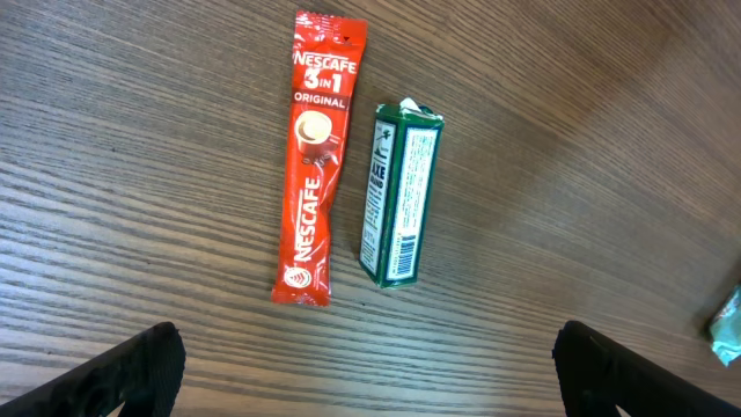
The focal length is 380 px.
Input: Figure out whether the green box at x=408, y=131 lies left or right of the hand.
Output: right
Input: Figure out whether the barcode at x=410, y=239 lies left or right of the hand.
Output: right
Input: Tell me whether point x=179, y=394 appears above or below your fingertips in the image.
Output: Below
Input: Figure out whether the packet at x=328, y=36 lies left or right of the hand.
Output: left
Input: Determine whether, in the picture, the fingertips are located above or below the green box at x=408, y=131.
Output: Below
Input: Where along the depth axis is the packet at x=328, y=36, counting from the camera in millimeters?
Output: 181
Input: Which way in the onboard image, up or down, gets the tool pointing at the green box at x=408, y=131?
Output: up
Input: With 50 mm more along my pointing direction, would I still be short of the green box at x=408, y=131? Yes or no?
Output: Yes
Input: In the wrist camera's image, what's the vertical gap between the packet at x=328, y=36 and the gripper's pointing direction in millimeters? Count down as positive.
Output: -68
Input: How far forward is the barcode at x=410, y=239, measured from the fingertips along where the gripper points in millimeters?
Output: 107
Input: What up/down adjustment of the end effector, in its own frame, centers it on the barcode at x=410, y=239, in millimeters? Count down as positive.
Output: 33
